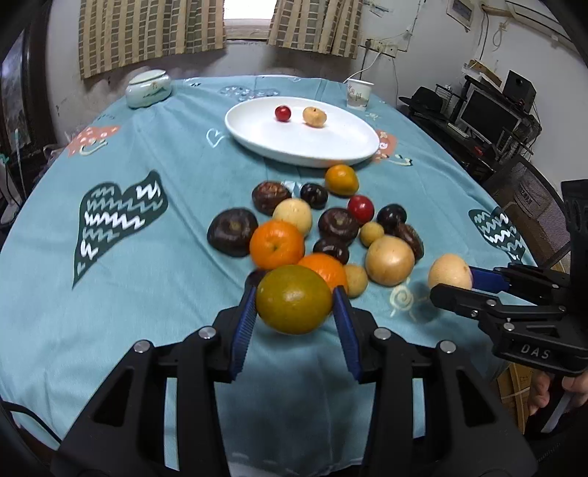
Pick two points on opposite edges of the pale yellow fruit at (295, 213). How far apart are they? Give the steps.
Actual span ≈ 3.4 cm
Edge pixels: (278, 204), (311, 222)
Apparent span = √((311 − 278)² + (222 − 204)²) = 38 px
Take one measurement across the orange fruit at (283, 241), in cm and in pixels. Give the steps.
Actual span ≈ 4.3 cm
Edge pixels: (249, 250), (303, 237)
Apparent span = √((303 − 249)² + (250 − 237)²) = 56 px
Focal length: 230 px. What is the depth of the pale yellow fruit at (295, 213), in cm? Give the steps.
Depth = focal length × actual span / apparent span = 230 × 3.4 / 38 = 20.6 cm
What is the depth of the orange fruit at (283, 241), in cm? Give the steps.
Depth = focal length × actual span / apparent span = 230 × 4.3 / 56 = 17.7 cm
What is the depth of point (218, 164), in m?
0.28
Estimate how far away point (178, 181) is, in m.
0.25
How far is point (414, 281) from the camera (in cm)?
19.4
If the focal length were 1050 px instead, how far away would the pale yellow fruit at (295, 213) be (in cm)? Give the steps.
Depth = focal length × actual span / apparent span = 1050 × 3.4 / 38 = 93.9 cm
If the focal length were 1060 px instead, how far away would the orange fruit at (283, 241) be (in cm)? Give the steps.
Depth = focal length × actual span / apparent span = 1060 × 4.3 / 56 = 81.4 cm
